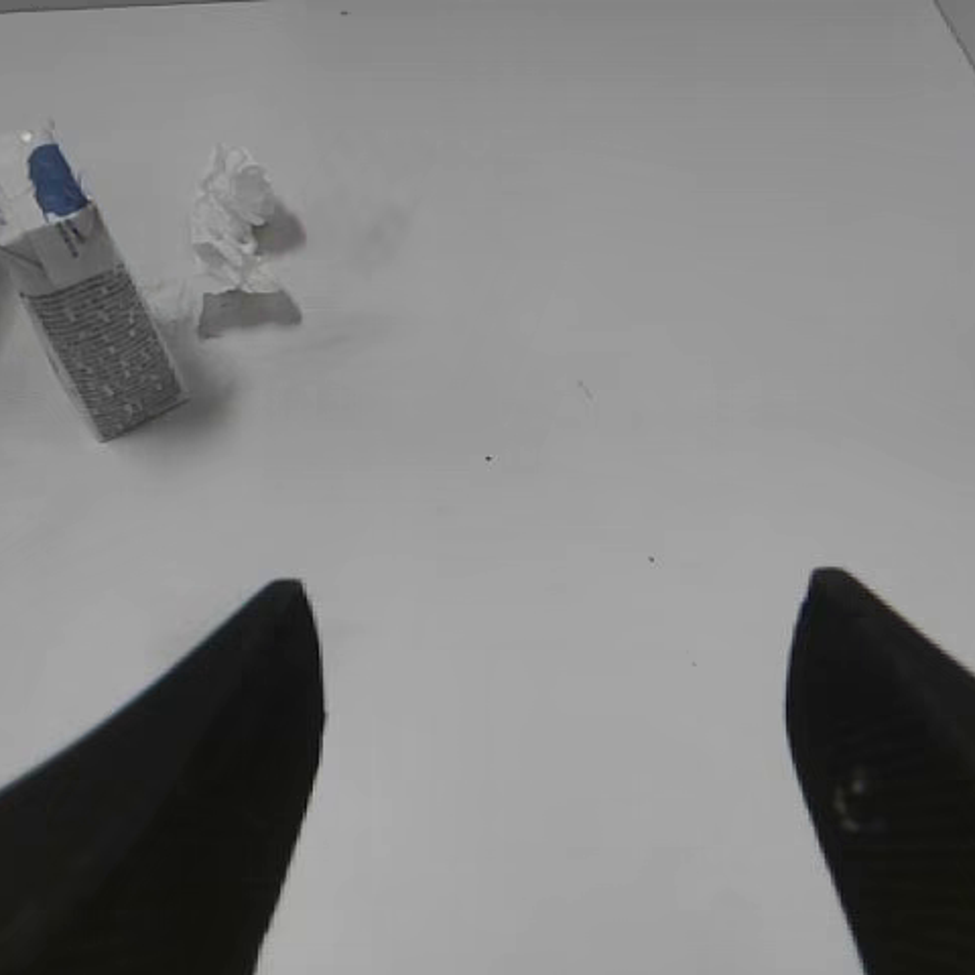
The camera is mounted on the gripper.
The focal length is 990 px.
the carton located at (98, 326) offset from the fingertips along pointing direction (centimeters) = 26.3
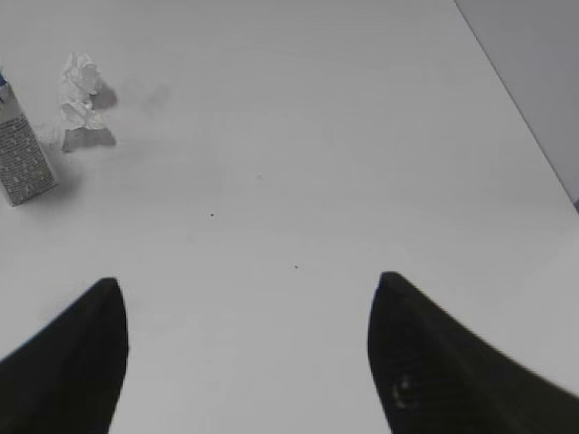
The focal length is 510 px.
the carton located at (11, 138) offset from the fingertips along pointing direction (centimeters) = 26.2
